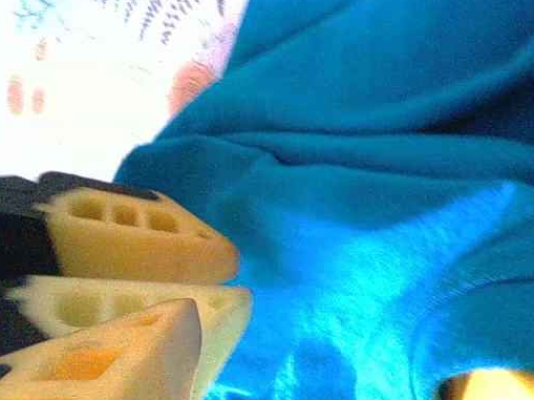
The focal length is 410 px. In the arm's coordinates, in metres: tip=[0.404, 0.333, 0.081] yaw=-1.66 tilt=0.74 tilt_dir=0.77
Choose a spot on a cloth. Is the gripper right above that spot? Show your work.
Cloth: pixel (418, 164)
Spot straight below the gripper: (371, 286)
Gap right in the picture: about 0.013 m
Gap up in the picture: about 0.034 m
Picture right, in the arm's axes = (cos(yaw), sin(yaw)) = (cos(-1.66), sin(-1.66)) = (-0.089, -0.996)
Picture up, in the arm's axes = (-sin(yaw), cos(yaw)) = (0.996, -0.089)
Move = gap right * picture right + gap up * picture up = 0.013 * (-0.089, -0.996) + 0.034 * (0.996, -0.089) = (0.033, -0.016) m
New position = tip + move = (0.404, 0.333) + (0.033, -0.016) = (0.437, 0.317) m
Length of the move = sqrt(0.033^2 + (-0.016)^2) = 0.037 m
Lined up (within 0.02 m)? 0.037 >= 0.02, so no
